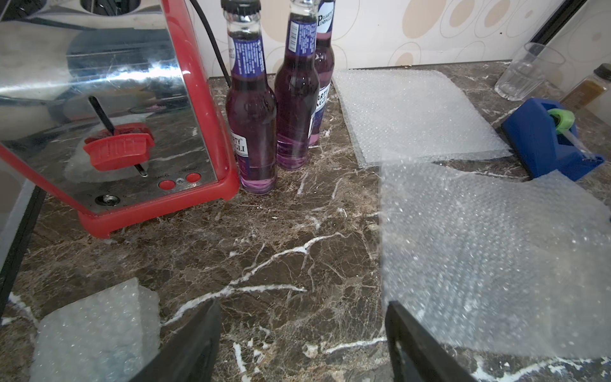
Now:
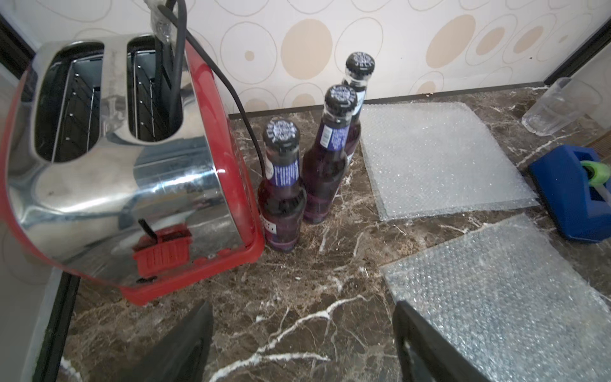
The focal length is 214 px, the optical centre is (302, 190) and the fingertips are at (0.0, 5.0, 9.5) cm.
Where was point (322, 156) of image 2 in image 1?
[292, 66]
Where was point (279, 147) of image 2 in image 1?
[237, 7]
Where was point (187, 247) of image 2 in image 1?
[147, 146]
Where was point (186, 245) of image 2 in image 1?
[146, 142]
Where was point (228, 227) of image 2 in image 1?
[196, 142]
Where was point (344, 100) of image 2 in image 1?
out of view
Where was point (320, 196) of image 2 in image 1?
[295, 124]
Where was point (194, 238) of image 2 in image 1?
[155, 145]
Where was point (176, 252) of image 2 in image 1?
[133, 145]
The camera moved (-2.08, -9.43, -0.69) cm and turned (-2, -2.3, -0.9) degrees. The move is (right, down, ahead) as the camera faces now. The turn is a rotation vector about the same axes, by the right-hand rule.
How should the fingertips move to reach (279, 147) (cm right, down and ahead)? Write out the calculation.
Match in image 1: (237, 7)
Lens distortion: small
Without the rotation = (237, 7) rotated by (2, 2.3, 0.9) degrees = (247, -5)
Shift in y = -5 - 147 = -152 px
Pixels from centre = -5 - 190 = -195 px
Depth = (focal length * move down - pixels from centre * move ahead) / shift = (214 * (-9.43) - (-195) * (-0.69)) / (-152) = (-2018.02 - 134.55) / (-152) = -2152.57 / (-152) = 14.2 cm
Right of the camera ≈ -1.5 cm
Down from the camera ≈ -2.7 cm
From the fingertips = (right, down, depth) - fingertips = (-1.5, -2.7, 14.2) - (0.0, 5.0, 9.5) = (-1.5, -7.7, 4.7) cm
Would closing now pinch that exact spot? no
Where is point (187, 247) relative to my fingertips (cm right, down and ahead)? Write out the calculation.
Match in image 1: (147, 146)
Lens distortion: small
Without the rotation = (147, 146) rotated by (2, 2.3, 0.9) degrees = (159, 137)
Shift in y = 137 - 247 = -110 px
Pixels from centre = 137 - 190 = -53 px
Depth = (focal length * move down - pixels from centre * move ahead) / shift = (214 * (-9.43) - (-53) * (-0.69)) / (-110) = (-2018.02 - 36.57) / (-110) = -2054.59 / (-110) = 18.7 cm
Right of the camera ≈ -10.0 cm
Down from the camera ≈ 4.7 cm
From the fingertips = (right, down, depth) - fingertips = (-10.0, 4.7, 18.7) - (0.0, 5.0, 9.5) = (-10.0, -0.3, 9.2) cm
Would closing now pinch that exact spot? no
